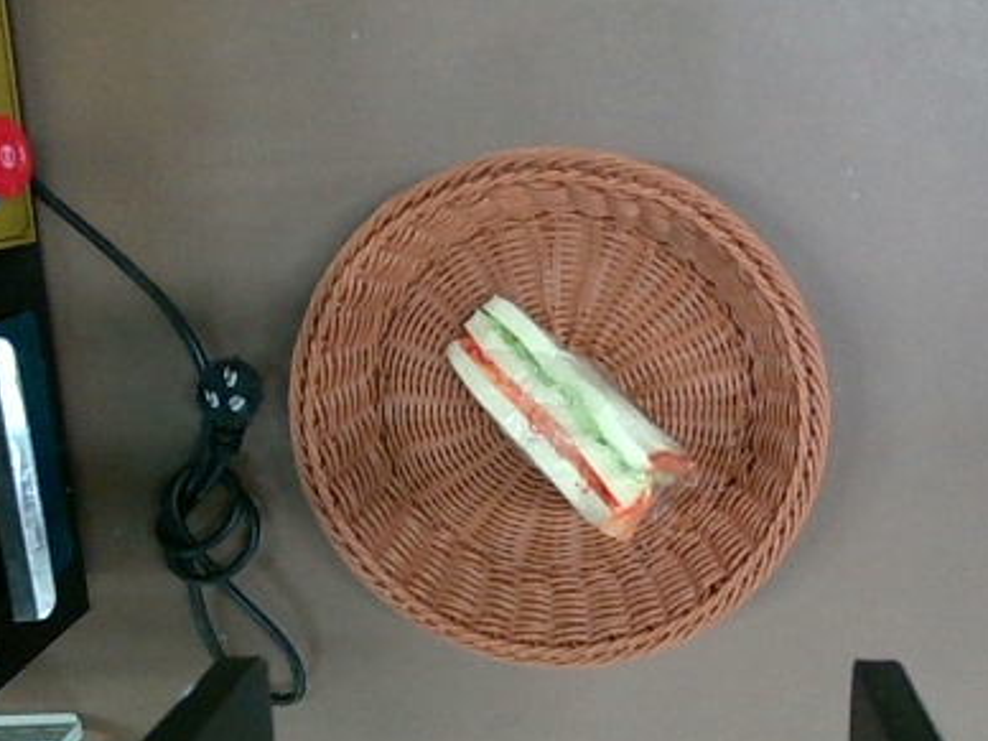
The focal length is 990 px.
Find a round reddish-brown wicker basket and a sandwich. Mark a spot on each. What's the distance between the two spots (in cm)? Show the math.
Round reddish-brown wicker basket: at (385, 500), depth ≈ 57.7 cm
Sandwich: at (566, 416), depth ≈ 49.3 cm
Offset across the image ≈ 12.5 cm
Depth offset = 57.7 - 49.3 = 8.4 cm
Straight-line distance = sqrt(offset across the image^2 + depth offset^2) = sqrt(12.5^2 + 8.4^2) = 15.1 cm
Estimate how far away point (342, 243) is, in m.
0.567
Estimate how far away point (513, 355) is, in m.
0.519
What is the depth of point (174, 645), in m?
0.626
